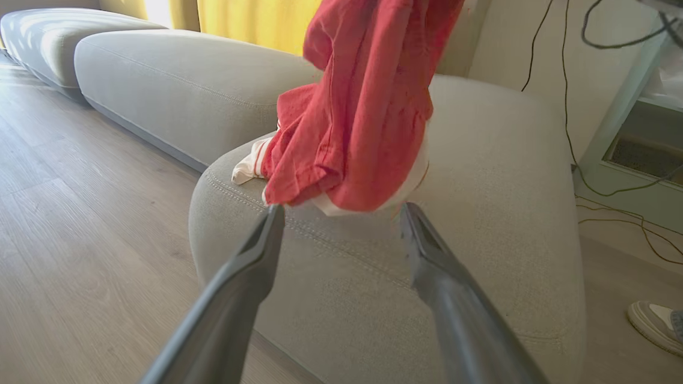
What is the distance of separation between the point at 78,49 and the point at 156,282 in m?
1.15

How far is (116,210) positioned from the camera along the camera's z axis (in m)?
0.86

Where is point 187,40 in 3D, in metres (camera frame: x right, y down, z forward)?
(-0.577, -0.569, 1.075)

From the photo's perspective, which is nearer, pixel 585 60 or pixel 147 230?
pixel 147 230

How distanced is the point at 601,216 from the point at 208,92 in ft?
4.76

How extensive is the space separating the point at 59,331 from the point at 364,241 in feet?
2.12

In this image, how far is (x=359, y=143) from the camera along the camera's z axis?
224 mm

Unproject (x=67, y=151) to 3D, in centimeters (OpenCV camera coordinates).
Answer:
(-103.1, -15.1, 109.0)

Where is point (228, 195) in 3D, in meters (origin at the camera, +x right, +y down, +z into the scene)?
(-0.164, 0.004, 0.433)

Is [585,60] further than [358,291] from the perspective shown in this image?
Yes

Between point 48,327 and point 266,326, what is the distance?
1.537 feet

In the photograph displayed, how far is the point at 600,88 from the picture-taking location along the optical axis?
1119mm

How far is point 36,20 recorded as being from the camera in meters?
1.43

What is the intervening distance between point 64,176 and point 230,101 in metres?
0.69

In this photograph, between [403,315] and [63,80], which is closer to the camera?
[403,315]

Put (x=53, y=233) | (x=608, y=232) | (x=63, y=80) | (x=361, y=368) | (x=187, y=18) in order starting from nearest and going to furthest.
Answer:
(x=361, y=368)
(x=53, y=233)
(x=608, y=232)
(x=63, y=80)
(x=187, y=18)

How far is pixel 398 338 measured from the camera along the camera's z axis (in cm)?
33.8

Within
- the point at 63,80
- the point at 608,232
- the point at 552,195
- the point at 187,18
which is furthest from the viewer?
the point at 187,18

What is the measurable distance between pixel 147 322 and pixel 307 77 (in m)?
0.73

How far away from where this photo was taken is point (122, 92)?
1033 millimetres

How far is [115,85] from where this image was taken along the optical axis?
41.42 inches

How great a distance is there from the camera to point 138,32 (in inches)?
46.63

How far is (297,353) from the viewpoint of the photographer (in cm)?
45.9
